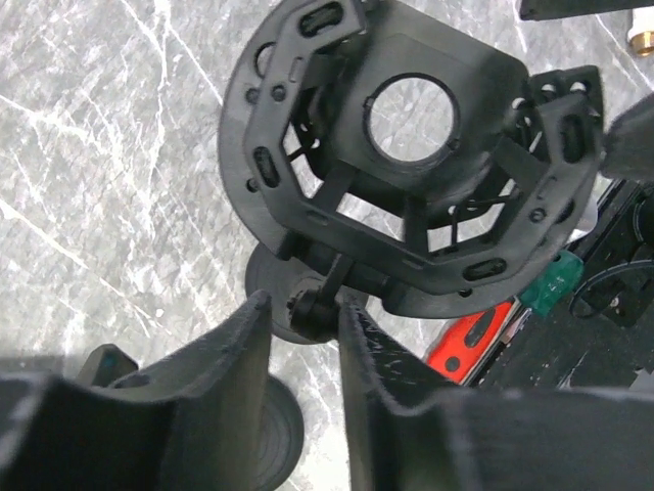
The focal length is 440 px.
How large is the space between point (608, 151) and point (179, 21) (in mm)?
412

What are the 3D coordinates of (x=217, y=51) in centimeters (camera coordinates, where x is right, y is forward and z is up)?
(-10.0, 40.2, 17.7)

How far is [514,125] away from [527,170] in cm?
2.3

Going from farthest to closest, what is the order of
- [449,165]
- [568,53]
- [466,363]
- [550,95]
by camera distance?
[568,53], [466,363], [449,165], [550,95]

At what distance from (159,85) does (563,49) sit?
37.8 cm

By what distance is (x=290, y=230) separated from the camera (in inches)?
5.29

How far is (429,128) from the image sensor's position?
1.337 feet

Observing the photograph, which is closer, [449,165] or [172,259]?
[449,165]

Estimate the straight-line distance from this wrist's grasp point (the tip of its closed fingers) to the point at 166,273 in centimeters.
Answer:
27.8

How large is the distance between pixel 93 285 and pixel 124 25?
9.38 inches

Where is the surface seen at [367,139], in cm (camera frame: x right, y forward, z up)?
(1.4, 15.8, 3.8)

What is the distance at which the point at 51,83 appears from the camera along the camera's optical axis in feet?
1.292

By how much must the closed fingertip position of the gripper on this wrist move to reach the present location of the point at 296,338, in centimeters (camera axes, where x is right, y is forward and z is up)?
(-1.9, 23.3, -6.2)

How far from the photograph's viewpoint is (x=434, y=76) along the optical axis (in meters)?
0.144

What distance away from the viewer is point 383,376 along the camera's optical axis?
0.260 feet

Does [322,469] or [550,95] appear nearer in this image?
[550,95]

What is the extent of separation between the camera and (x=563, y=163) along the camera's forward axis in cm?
12.1

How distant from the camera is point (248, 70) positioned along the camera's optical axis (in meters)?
0.120

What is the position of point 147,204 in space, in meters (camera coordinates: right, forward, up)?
(-0.161, 0.394, 0.037)

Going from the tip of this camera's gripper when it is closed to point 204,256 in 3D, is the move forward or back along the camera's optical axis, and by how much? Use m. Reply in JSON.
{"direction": "forward", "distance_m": 0.245}

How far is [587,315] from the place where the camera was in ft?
1.314

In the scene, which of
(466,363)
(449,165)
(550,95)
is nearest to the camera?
(550,95)

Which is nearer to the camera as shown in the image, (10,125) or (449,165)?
(449,165)

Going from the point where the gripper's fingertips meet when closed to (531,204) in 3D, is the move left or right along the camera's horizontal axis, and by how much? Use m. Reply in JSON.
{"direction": "right", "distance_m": 0.063}

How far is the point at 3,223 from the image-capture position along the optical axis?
1.270ft

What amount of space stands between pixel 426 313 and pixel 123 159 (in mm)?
349

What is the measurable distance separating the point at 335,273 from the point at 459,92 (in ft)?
0.236
